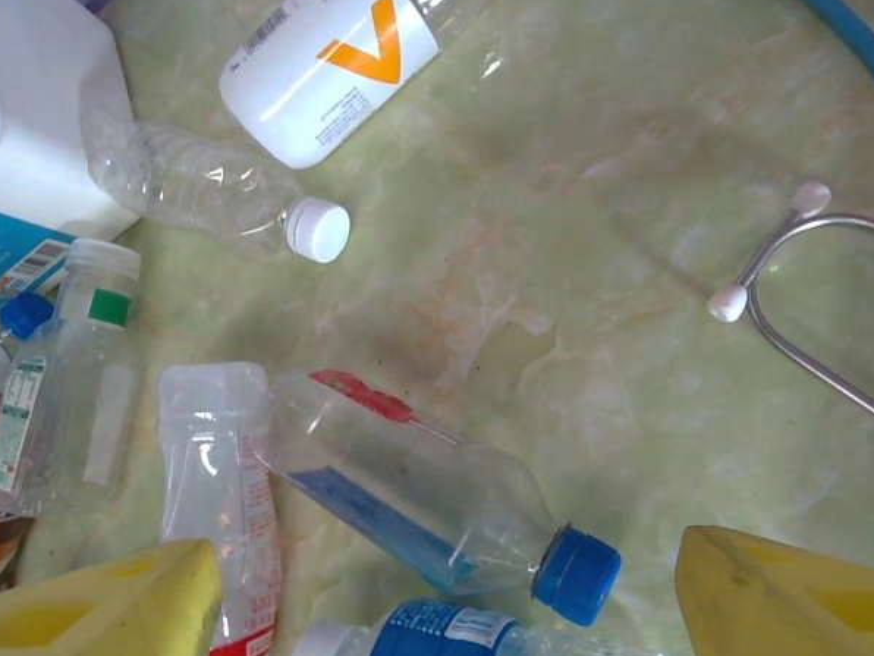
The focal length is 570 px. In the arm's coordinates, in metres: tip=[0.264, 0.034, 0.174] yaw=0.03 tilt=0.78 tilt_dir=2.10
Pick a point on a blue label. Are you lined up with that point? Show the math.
Blue label: at (434, 644)
Spot straight below the gripper: (618, 503)
Error right in the picture ~ -0.058 m
Error up in the picture ~ -0.046 m
Picture right, in the arm's axes = (cos(yaw), sin(yaw)) = (cos(0.03), sin(0.03)) = (1.000, 0.030)
Picture up, in the arm's axes = (-sin(yaw), cos(yaw)) = (-0.030, 1.000)
Move = error right * picture right + error up * picture up = -0.058 * (1.000, 0.030) + (-0.046) * (-0.030, 1.000) = (-0.057, -0.048) m
Target = tip + move = (0.264, 0.034) + (-0.057, -0.048) = (0.207, -0.014) m
Distance to move = sqrt((-0.057)**2 + (-0.048)**2) = 0.075 m
Lined up (within 0.02 m)? 0.075 >= 0.02, so no
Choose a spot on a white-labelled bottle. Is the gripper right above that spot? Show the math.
White-labelled bottle: at (72, 386)
Spot straight below the gripper: (618, 503)
Error right in the picture ~ -0.290 m
Error up in the picture ~ 0.067 m
Picture right, in the arm's axes = (cos(yaw), sin(yaw)) = (cos(0.03), sin(0.03)) = (1.000, 0.030)
Picture up, in the arm's axes = (-sin(yaw), cos(yaw)) = (-0.030, 1.000)
Move = error right * picture right + error up * picture up = -0.290 * (1.000, 0.030) + 0.067 * (-0.030, 1.000) = (-0.292, 0.058) m
Target = tip + move = (0.264, 0.034) + (-0.292, 0.058) = (-0.028, 0.092) m
Distance to move = sqrt((-0.292)**2 + 0.058**2) = 0.298 m
Lined up (within 0.02 m)? 0.298 >= 0.02, so no
